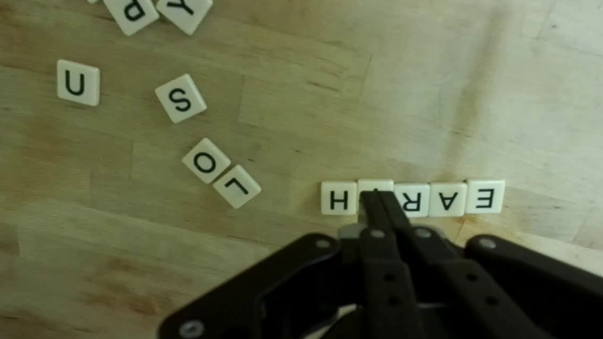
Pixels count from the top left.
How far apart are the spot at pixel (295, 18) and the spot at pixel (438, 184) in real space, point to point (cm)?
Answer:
Around 10.8 cm.
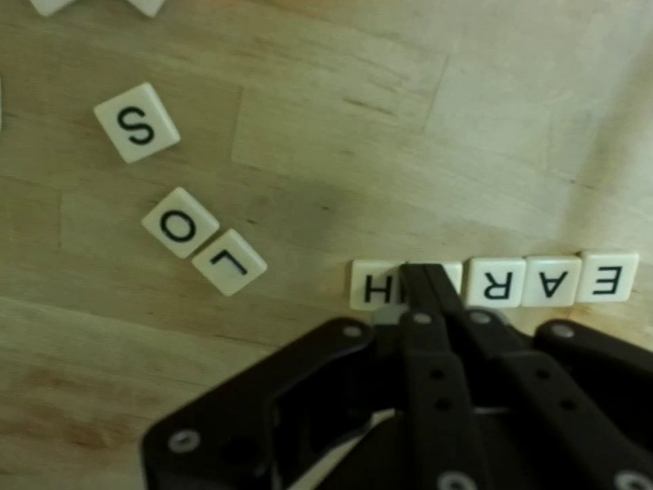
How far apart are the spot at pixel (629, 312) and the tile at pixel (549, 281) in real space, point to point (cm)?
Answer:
Around 3.7 cm.
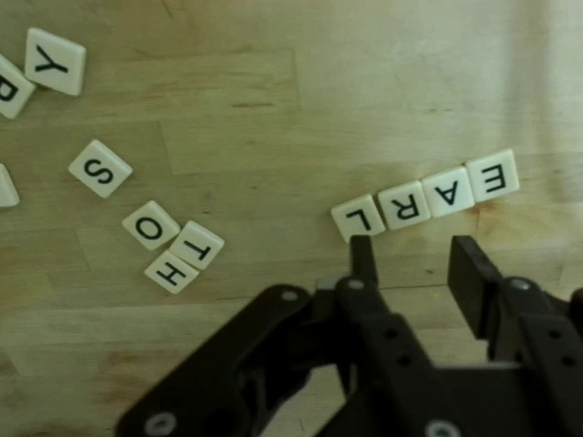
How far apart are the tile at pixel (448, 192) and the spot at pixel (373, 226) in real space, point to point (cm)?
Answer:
Around 3.5 cm.
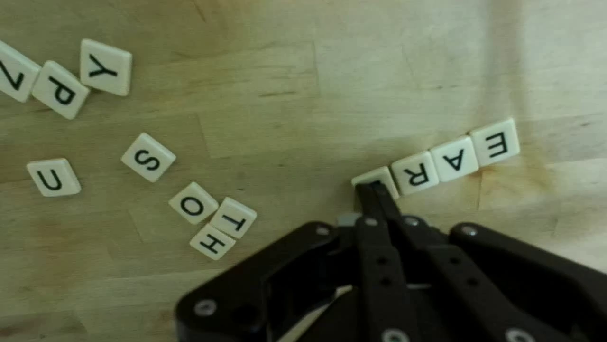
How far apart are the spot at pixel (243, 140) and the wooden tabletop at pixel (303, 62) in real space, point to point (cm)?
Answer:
Around 4.6 cm.
